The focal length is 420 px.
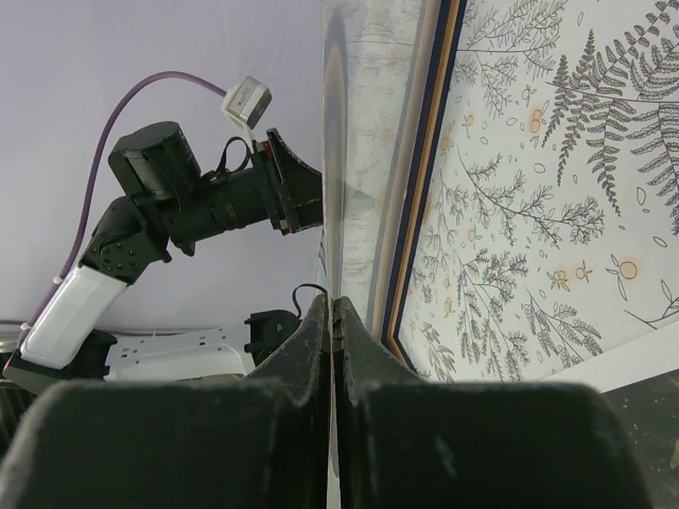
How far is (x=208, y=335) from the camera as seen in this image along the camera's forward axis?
57.4cm

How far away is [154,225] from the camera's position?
0.42 meters

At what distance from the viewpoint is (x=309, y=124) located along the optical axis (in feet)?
2.46

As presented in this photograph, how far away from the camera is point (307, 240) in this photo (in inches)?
35.03

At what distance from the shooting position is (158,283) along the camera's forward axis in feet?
2.90

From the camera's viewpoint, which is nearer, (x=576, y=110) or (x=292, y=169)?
(x=576, y=110)

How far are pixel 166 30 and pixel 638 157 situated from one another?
26.68 inches

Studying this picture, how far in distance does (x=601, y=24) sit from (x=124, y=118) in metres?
0.70

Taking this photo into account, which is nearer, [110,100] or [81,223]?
[110,100]

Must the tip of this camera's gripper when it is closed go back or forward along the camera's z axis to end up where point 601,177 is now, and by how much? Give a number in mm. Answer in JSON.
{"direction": "forward", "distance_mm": 53}

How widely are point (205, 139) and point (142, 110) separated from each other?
0.354ft

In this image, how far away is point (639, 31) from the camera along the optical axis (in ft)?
0.61

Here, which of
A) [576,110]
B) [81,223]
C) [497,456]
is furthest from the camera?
[81,223]

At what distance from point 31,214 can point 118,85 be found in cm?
30.0

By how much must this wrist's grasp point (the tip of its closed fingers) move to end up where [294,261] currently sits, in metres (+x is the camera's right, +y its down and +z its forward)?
(-0.092, -0.006, 0.761)

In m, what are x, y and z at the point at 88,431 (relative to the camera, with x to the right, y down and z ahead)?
(-0.019, 0.014, 0.032)

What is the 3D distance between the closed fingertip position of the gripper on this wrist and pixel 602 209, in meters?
0.15

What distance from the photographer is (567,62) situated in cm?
22.5

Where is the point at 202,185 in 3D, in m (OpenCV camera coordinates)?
(-0.137, -0.072, 0.418)

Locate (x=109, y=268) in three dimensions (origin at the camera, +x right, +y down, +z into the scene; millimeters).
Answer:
(-244, 14, 443)

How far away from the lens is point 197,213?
41.8cm

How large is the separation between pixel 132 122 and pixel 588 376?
0.74 metres

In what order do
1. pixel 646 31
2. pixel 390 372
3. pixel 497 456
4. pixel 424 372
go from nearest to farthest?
pixel 497 456 → pixel 390 372 → pixel 646 31 → pixel 424 372

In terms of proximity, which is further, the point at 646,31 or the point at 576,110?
the point at 576,110

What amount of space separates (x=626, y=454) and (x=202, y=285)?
0.93 meters

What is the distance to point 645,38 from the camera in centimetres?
18.2

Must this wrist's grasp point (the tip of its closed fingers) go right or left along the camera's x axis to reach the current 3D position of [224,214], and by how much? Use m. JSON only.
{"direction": "left", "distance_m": 0.112}
